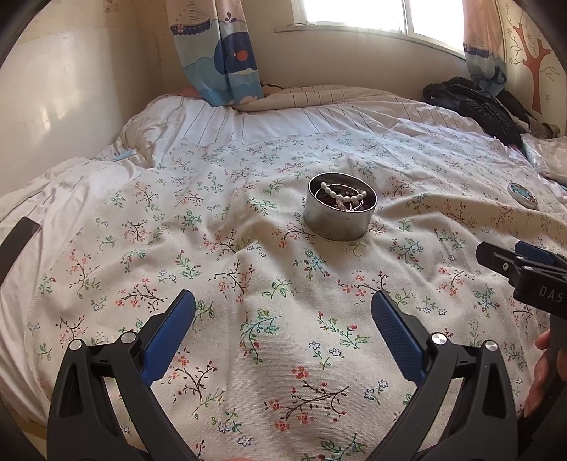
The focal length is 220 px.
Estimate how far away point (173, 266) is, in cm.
26.0
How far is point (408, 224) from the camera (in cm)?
28.2
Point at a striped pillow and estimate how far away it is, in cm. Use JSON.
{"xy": [319, 96], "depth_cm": 80.1}
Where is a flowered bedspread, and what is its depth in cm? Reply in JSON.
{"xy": [248, 284], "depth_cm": 21.8}
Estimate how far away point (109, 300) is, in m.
0.182
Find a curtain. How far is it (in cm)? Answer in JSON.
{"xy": [220, 53], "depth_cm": 67.8}
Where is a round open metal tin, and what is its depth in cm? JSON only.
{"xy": [340, 220], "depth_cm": 26.3}
